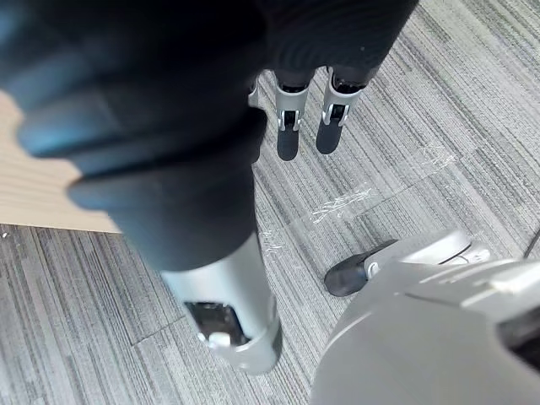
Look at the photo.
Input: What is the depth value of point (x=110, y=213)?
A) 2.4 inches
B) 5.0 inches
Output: A
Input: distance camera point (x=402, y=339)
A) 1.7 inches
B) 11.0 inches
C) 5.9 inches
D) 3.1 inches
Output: C
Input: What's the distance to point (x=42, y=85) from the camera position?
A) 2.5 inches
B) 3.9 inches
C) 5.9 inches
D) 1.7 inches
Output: D
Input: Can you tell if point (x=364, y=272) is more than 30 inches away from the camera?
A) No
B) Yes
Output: A
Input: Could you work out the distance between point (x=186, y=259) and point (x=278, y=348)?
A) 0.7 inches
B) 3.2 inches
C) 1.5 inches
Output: B
